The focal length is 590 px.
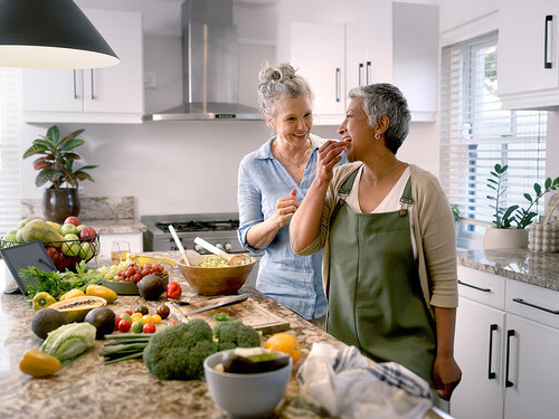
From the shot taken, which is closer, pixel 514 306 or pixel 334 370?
pixel 334 370

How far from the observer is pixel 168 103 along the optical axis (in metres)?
4.86

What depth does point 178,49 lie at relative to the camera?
4.85m

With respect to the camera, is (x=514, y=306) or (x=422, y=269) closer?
(x=422, y=269)

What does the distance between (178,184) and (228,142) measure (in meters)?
0.56

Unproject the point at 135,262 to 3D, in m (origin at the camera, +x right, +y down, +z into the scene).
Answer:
(-0.55, 0.20, 2.24)

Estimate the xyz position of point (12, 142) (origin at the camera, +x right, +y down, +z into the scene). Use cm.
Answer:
(-206, -52, 455)

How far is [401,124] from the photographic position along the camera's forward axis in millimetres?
1808

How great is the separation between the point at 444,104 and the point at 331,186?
2.26 m

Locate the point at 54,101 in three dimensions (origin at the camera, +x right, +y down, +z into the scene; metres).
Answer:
(-1.59, -0.77, 4.17)

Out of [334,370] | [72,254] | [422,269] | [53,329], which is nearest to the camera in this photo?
[334,370]

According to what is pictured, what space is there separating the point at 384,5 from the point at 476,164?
1252mm

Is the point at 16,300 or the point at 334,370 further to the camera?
the point at 16,300

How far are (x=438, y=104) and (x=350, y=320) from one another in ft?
8.19

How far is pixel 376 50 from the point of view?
388cm

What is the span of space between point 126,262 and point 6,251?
39 centimetres

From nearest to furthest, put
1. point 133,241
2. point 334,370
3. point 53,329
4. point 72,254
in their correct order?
1. point 334,370
2. point 53,329
3. point 72,254
4. point 133,241

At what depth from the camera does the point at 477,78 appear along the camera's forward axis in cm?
365

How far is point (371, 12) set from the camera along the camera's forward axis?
4.05m

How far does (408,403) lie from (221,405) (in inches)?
12.8

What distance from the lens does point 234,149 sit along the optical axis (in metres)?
5.06

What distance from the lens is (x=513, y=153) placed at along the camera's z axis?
11.3 ft

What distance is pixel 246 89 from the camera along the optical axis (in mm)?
5036
